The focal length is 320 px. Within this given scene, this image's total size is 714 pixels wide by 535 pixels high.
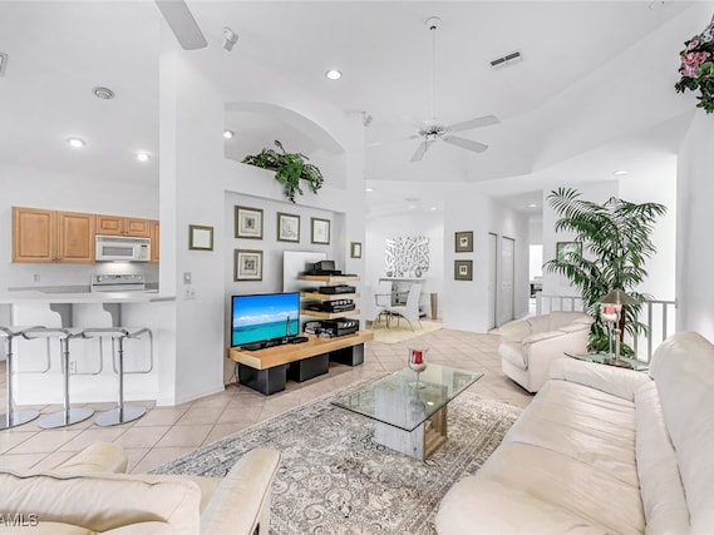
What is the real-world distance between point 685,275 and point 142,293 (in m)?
5.17

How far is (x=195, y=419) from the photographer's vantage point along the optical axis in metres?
2.68

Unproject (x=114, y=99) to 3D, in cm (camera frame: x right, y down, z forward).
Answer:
(-280, -194, 370)

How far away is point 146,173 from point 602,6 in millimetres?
6333

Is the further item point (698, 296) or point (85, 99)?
point (85, 99)

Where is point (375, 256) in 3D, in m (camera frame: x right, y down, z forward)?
(0.53, -0.33, 9.46)

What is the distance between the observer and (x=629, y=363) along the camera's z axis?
273 centimetres

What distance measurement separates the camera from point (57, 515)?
628 mm

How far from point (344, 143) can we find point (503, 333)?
10.6 feet

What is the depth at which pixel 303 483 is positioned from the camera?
6.16 ft

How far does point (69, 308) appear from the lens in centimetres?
290

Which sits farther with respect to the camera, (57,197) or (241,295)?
(57,197)

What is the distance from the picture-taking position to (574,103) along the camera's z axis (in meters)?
4.10

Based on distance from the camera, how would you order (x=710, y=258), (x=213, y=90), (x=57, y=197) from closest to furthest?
(x=710, y=258)
(x=213, y=90)
(x=57, y=197)

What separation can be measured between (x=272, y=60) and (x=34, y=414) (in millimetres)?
4005

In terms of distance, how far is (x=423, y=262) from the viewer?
8567 mm

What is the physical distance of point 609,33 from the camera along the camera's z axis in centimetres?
309

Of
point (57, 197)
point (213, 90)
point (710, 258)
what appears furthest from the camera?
point (57, 197)

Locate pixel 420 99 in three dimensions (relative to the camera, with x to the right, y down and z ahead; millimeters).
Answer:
(839, -2229, 4311)

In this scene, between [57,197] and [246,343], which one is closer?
[246,343]

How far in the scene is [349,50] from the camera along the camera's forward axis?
3.35 meters

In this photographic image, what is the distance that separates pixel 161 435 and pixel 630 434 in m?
3.02

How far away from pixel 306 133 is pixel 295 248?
5.22ft
